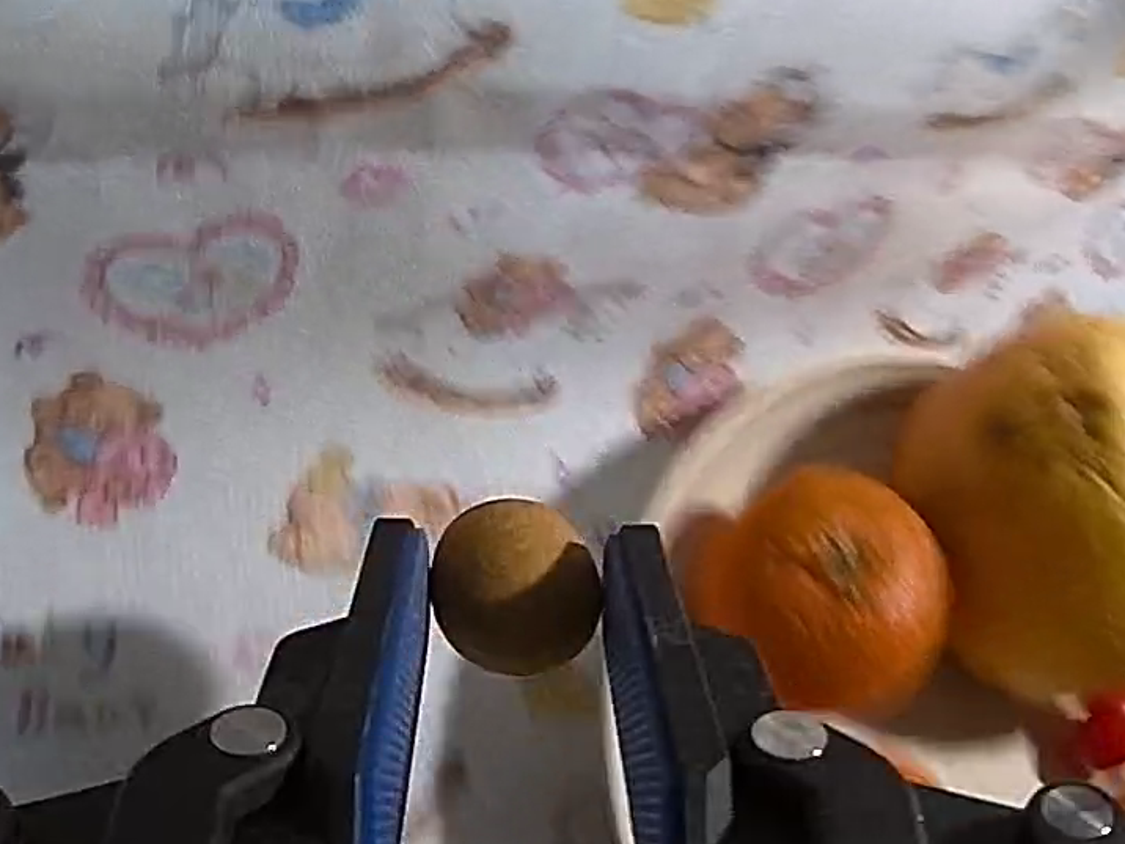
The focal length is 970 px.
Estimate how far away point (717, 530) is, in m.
0.19
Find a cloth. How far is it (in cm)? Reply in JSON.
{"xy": [228, 8], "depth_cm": 11.4}
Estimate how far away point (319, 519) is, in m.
0.19
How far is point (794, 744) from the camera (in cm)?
7.7
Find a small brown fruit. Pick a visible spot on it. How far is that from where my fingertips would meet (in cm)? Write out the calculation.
Where the fingertips would meet: pixel (502, 555), depth ≈ 13.1 cm
Small brown fruit: pixel (514, 585), depth ≈ 11.9 cm
Ahead = object depth - fingertip depth = 11.9 - 13.1 = -1.2 cm
Right of the fingertips ≈ 0.1 cm
Down from the fingertips ≈ 0.1 cm
Total distance = √(ahead² + right² + down²) = √((-1.2)² + 0.1² + 0.1²) = 1.2 cm
